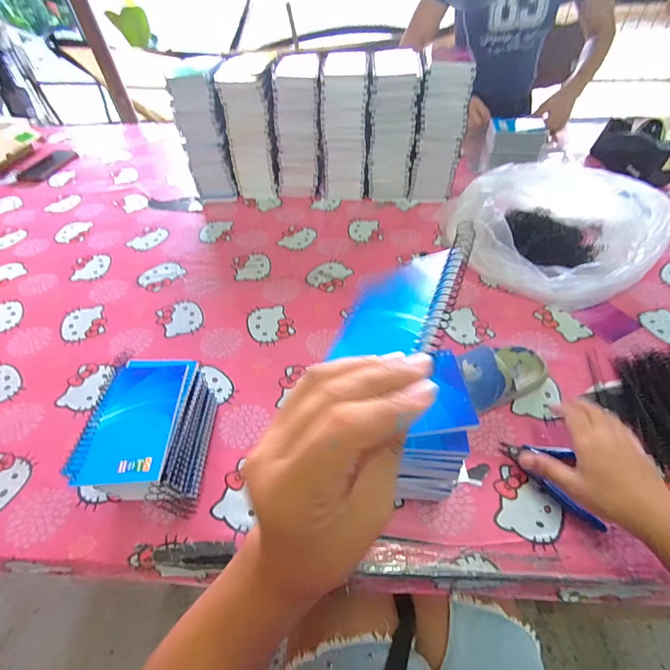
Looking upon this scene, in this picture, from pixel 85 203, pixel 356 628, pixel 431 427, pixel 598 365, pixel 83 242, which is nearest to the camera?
pixel 431 427

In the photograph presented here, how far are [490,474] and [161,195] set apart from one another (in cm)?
91.8

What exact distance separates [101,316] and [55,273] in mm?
180

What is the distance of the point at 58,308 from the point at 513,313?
2.602 feet

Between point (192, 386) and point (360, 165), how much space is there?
0.61 metres

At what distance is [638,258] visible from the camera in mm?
573

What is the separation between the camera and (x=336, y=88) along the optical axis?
0.68 meters

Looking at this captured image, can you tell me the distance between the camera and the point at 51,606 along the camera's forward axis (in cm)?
104.9

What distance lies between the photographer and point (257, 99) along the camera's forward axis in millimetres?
702

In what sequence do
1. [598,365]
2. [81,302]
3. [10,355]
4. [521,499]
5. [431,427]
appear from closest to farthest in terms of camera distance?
[431,427]
[521,499]
[598,365]
[10,355]
[81,302]

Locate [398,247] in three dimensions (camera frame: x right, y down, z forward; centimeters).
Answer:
(12.8, -17.8, 72.0)

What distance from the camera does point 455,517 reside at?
39.5cm

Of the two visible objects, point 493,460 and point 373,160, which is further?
point 373,160

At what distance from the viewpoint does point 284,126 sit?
748 millimetres

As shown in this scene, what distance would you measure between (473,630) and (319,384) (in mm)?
517

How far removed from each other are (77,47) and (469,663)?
2409mm

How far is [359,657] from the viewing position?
1.423 ft

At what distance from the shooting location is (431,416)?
314mm

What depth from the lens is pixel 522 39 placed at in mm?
1034

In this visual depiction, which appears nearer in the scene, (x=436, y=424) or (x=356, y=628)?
(x=436, y=424)

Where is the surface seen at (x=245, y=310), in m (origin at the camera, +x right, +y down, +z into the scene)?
(-0.155, -0.043, 0.618)

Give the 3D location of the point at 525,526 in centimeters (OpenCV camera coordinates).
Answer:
(20.8, 21.0, 38.9)
